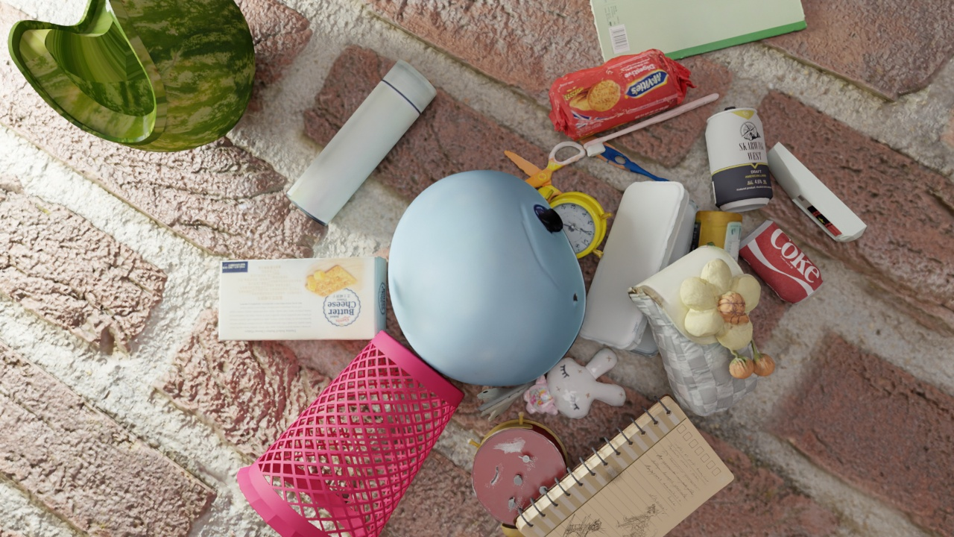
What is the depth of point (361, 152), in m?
0.848
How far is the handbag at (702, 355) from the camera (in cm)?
72.6
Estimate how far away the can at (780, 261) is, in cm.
80.8
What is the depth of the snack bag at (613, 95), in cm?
84.2
